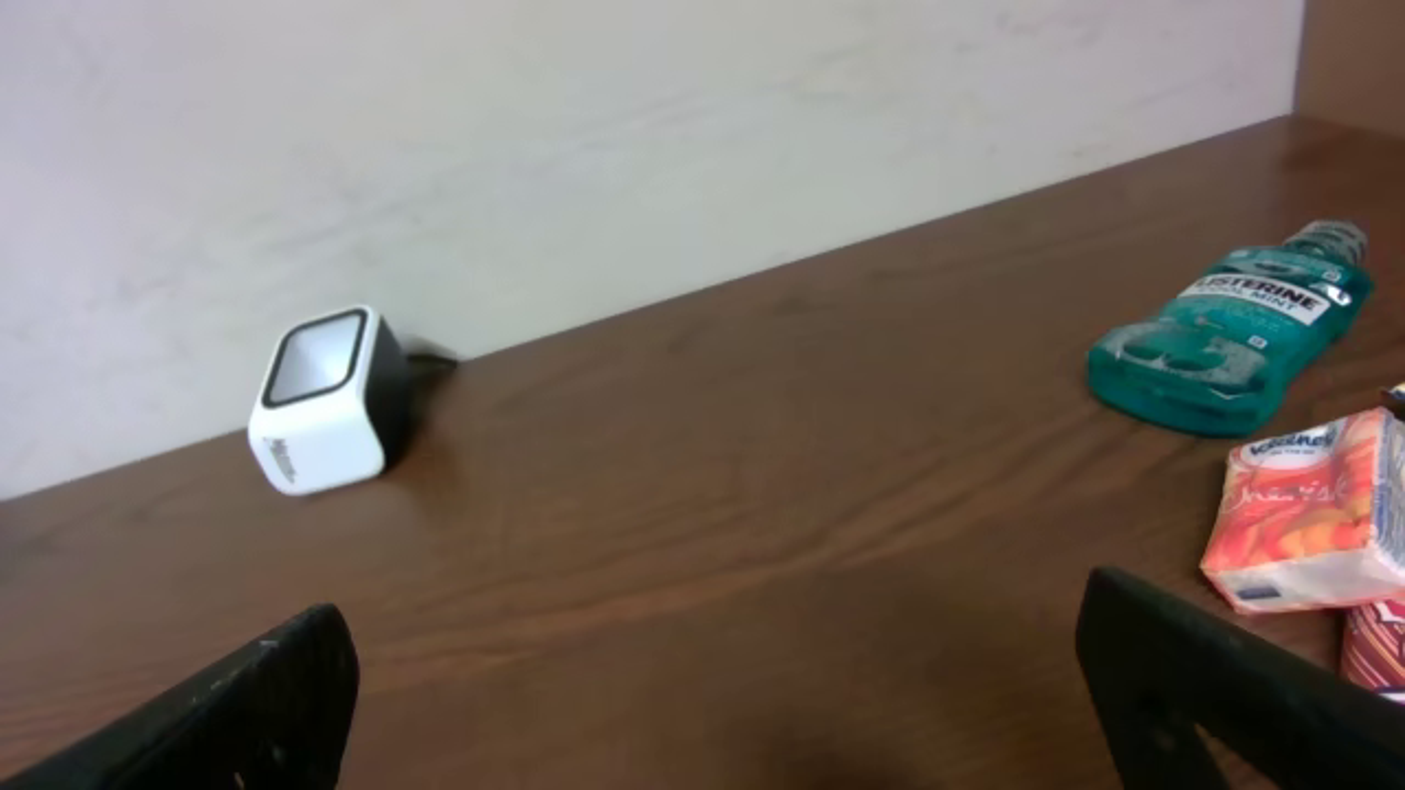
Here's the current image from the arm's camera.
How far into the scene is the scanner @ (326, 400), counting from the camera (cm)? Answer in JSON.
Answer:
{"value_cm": 47.4}
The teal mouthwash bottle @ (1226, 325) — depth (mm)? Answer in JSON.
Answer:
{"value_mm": 327}
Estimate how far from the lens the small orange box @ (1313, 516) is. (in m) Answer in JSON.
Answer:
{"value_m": 0.232}
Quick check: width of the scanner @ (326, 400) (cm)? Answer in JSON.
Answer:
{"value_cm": 11.4}
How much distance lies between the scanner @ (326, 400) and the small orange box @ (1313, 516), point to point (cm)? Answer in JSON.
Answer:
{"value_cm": 51.3}
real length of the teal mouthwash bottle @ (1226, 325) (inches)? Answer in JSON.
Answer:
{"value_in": 5.5}
